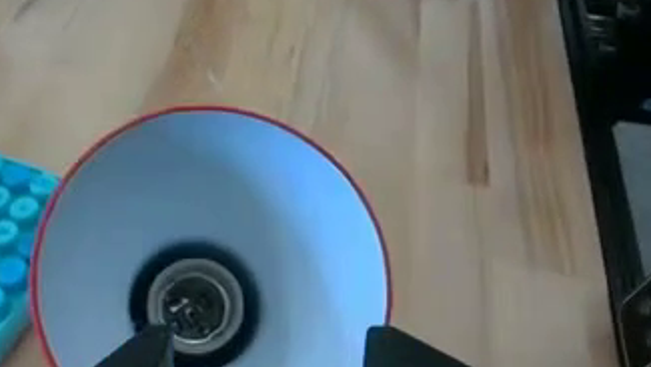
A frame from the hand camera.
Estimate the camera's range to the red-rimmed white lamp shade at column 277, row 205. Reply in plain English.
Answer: 24.3 cm.
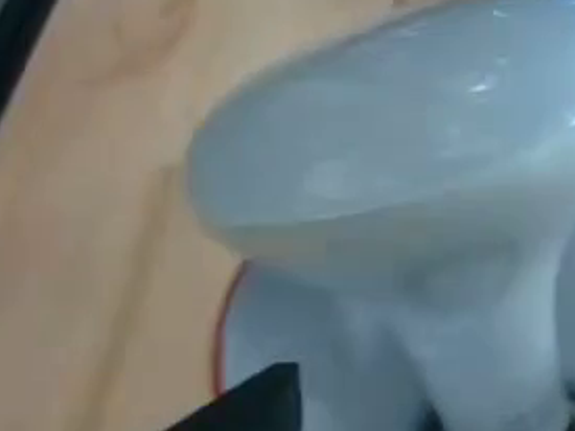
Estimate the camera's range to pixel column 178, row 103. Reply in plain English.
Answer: 31.9 cm.
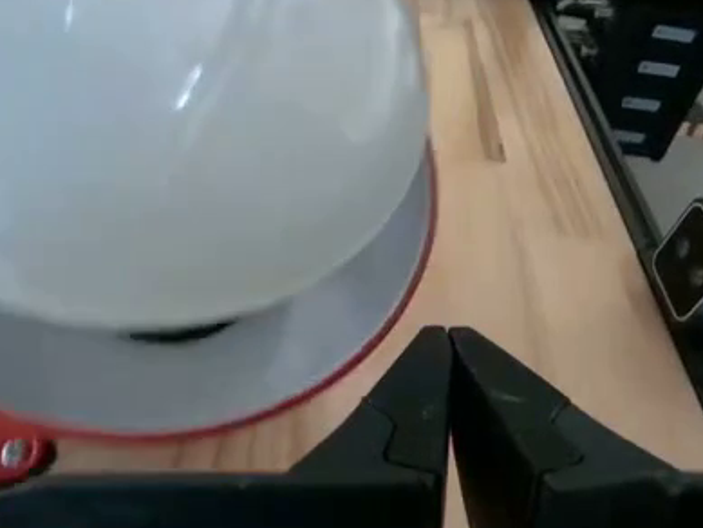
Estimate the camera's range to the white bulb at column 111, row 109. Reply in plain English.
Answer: 7.4 cm.
